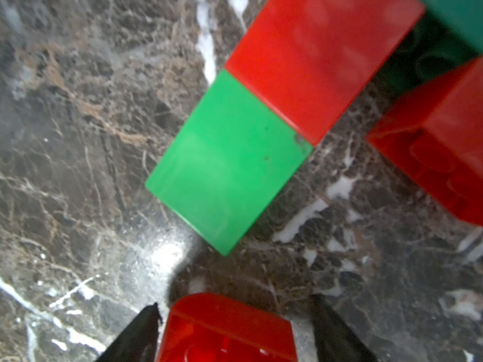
the light green brick width, estimated	31mm
camera depth of the light green brick	61mm
